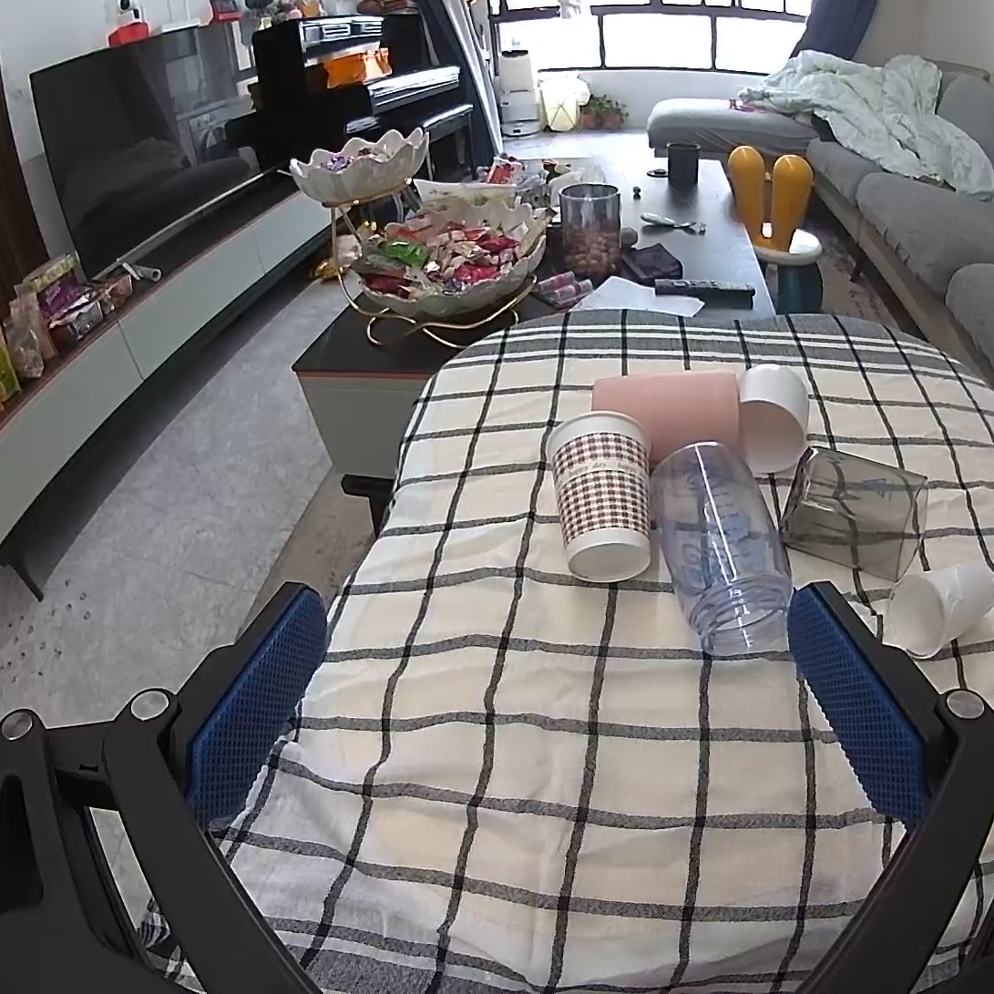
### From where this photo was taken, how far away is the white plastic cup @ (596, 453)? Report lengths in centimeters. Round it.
35 cm

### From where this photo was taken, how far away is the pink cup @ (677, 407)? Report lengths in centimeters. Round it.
38 cm

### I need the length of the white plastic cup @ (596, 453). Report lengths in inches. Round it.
4 in

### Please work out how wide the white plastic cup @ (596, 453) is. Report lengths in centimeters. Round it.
6 cm

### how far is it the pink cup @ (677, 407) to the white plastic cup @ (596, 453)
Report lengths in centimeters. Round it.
7 cm

